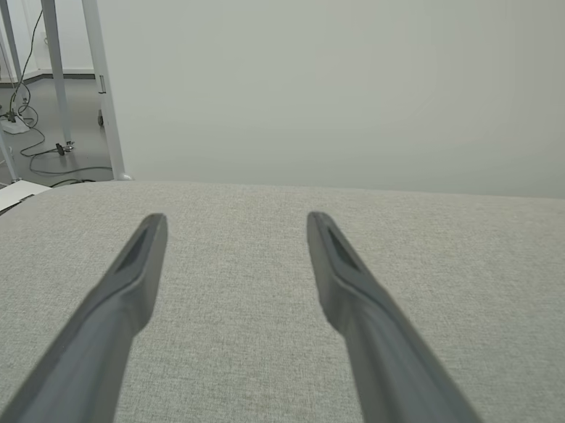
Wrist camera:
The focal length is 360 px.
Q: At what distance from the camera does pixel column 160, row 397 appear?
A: Estimated at 21.8 centimeters.
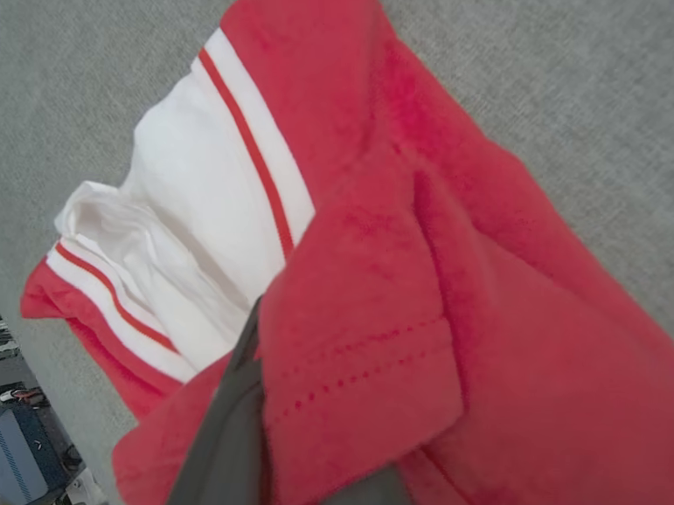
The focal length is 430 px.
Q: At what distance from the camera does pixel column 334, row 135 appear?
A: Estimated at 12.9 centimeters.
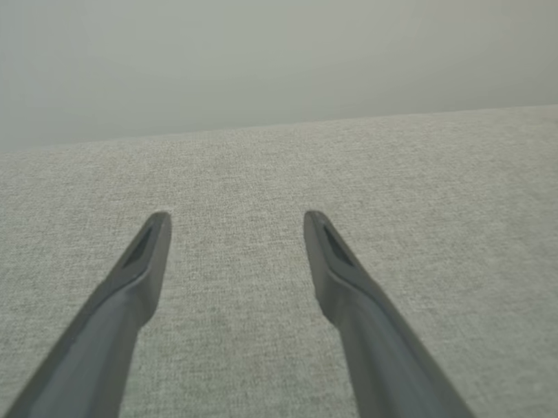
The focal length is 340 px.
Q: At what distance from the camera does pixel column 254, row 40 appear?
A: Estimated at 45.2 centimeters.
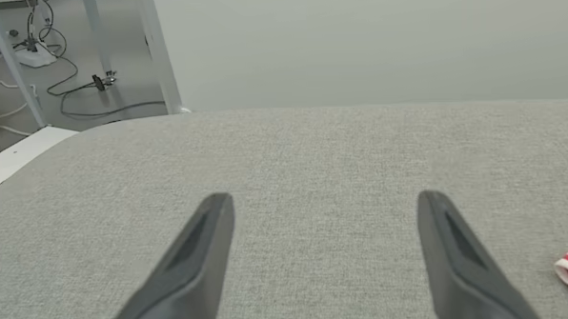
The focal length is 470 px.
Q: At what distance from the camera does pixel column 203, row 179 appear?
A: Estimated at 35.7 centimeters.
